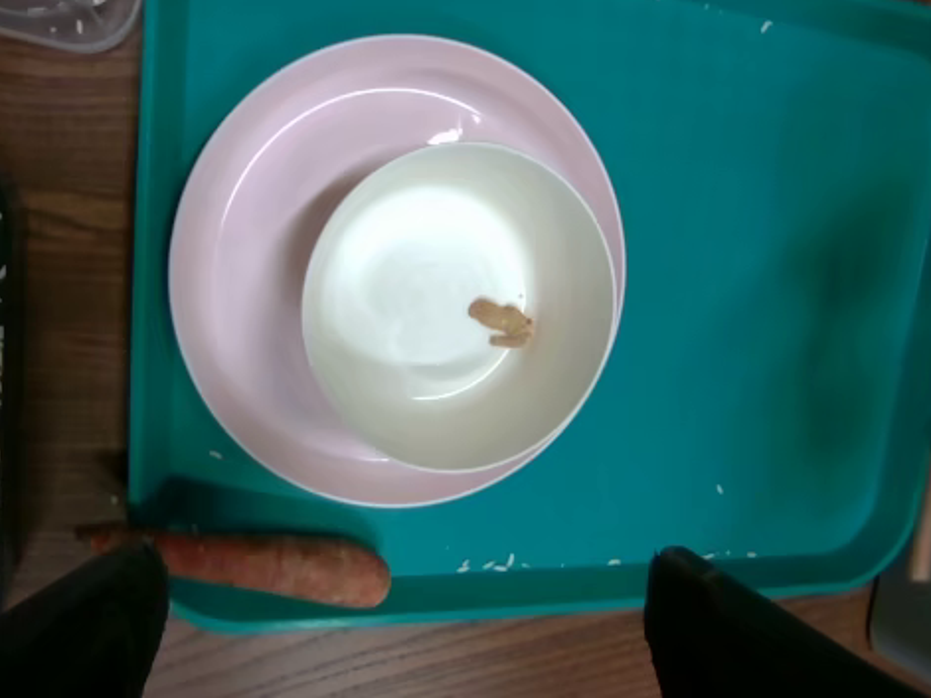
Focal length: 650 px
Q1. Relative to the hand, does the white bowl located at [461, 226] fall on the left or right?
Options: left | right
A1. right

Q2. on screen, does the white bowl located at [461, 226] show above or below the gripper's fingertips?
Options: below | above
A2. above

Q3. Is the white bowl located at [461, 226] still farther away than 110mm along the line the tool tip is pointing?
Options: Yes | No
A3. Yes

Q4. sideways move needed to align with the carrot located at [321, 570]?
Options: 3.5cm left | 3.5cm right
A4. 3.5cm left

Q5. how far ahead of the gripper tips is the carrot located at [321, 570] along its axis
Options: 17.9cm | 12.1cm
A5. 12.1cm

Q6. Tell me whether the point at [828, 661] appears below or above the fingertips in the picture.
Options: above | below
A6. below

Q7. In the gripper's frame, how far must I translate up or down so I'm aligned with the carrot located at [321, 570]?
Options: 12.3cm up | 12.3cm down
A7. 12.3cm down

